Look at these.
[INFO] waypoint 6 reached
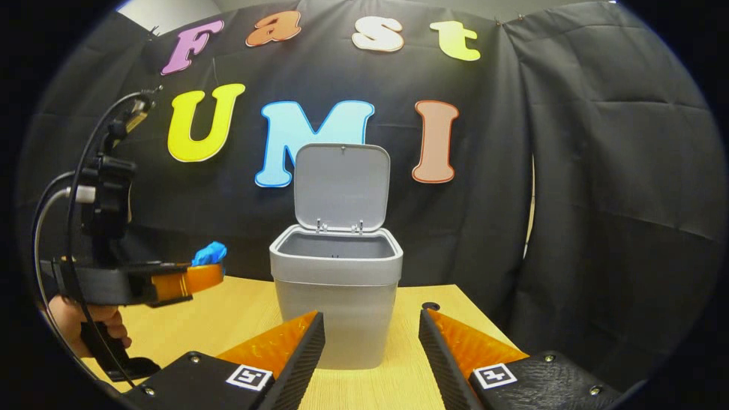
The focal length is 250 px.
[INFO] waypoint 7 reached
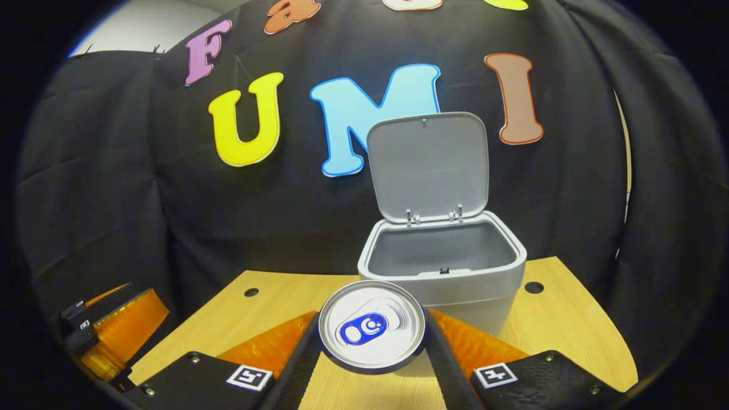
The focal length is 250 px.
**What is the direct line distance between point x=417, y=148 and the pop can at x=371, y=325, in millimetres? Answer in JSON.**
{"estimate_mm": 295}

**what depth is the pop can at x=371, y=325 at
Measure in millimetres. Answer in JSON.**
{"estimate_mm": 119}

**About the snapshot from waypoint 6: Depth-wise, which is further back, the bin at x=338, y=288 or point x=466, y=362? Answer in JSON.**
{"estimate": "bin at x=338, y=288"}

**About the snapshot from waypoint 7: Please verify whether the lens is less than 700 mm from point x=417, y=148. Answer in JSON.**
{"estimate": true}

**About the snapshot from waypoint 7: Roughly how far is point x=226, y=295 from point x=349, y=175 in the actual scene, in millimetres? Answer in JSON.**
{"estimate_mm": 588}

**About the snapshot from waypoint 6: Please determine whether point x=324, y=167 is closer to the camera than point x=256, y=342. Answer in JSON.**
{"estimate": false}

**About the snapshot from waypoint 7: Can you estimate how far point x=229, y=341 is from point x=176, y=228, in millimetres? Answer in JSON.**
{"estimate_mm": 645}

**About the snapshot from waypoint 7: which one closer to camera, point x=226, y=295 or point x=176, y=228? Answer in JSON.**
{"estimate": "point x=226, y=295"}

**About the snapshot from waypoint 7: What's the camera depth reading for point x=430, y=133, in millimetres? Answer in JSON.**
{"estimate_mm": 331}

